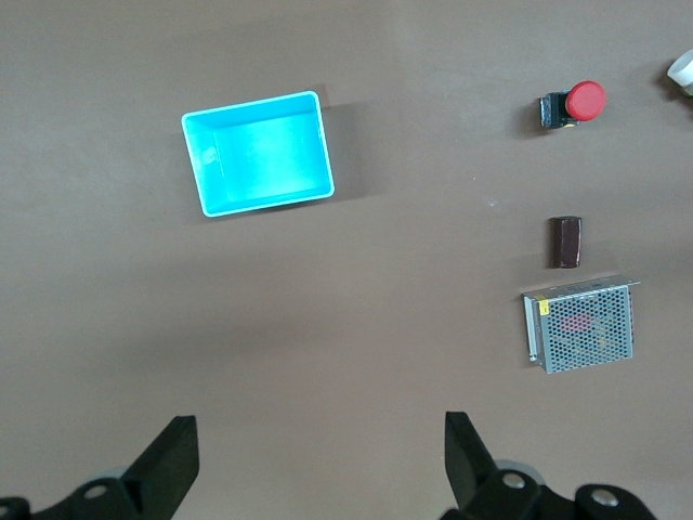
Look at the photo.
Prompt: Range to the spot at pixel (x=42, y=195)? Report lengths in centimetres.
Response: 52.0 centimetres

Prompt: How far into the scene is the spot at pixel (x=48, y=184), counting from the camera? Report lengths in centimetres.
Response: 51.7 centimetres

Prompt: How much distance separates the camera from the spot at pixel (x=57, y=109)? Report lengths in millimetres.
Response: 498 millimetres

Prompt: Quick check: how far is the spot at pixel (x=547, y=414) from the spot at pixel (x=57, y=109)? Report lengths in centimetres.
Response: 74.7 centimetres

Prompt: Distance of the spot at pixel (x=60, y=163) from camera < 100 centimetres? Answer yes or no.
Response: yes

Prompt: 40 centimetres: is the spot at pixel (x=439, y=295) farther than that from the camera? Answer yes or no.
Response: yes

